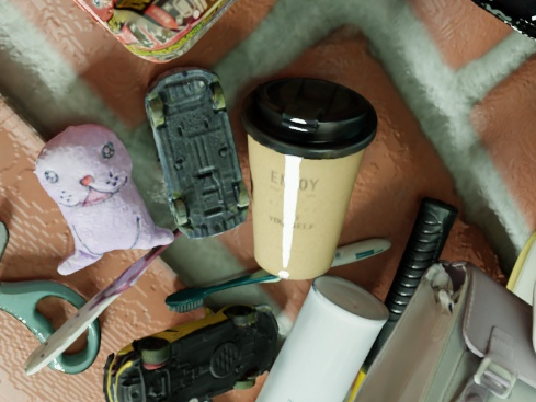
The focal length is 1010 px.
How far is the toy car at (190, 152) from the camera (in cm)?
69.0
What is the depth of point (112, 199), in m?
0.66
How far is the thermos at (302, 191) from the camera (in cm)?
70.8
